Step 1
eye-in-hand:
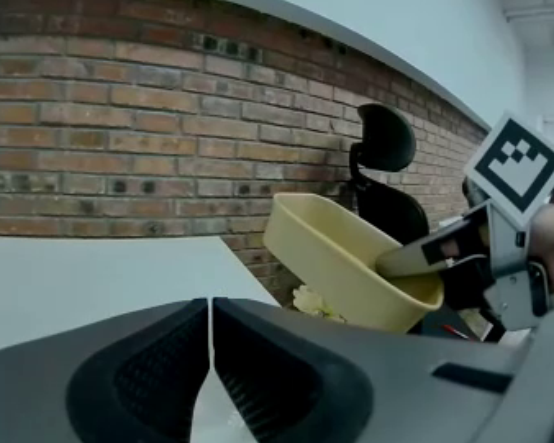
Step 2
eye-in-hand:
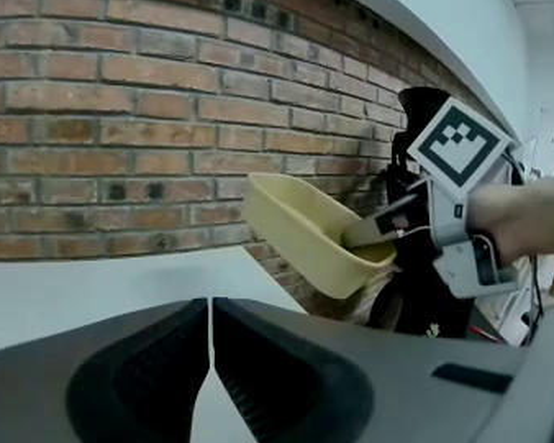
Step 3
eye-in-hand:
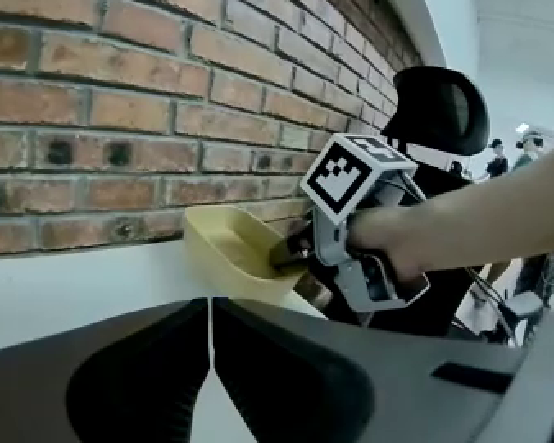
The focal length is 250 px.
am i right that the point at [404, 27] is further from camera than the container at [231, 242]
yes
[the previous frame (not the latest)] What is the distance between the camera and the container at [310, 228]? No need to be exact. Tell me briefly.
About 23 centimeters.
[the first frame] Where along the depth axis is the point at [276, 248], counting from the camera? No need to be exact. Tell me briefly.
Approximately 24 centimeters.
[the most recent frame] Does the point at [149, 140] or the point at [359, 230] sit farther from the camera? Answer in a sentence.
The more distant is the point at [149, 140].
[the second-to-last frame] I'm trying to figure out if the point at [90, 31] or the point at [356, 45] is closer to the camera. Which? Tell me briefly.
Going with the point at [90, 31].
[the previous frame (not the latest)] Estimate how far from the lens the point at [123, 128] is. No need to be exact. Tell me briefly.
About 37 centimeters.
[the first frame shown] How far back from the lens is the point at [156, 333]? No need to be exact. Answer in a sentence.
The depth is 7 centimeters.
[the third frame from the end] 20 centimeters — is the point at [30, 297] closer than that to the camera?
no
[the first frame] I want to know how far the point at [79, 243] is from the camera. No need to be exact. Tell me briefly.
50 centimeters from the camera.
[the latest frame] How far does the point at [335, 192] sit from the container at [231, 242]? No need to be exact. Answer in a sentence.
I'd say 20 centimeters.
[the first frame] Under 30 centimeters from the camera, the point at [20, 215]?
no
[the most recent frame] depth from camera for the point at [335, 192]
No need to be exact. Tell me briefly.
Close to 24 centimeters.
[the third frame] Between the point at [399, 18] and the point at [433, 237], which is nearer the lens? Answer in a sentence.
The point at [433, 237] is in front.
